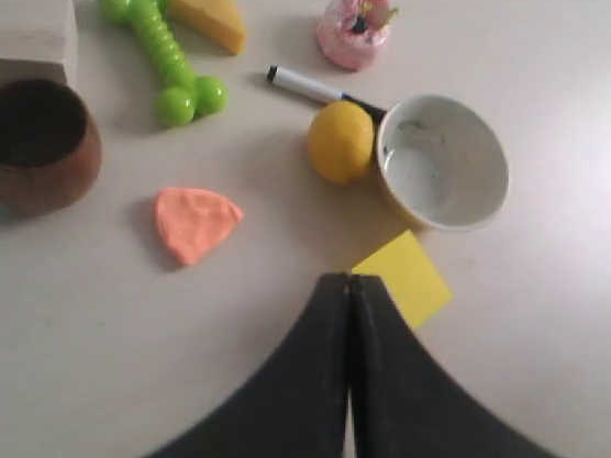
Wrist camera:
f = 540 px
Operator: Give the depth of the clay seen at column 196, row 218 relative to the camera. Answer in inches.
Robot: 16.2
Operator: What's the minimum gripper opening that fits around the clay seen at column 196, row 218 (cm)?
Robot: 5.8
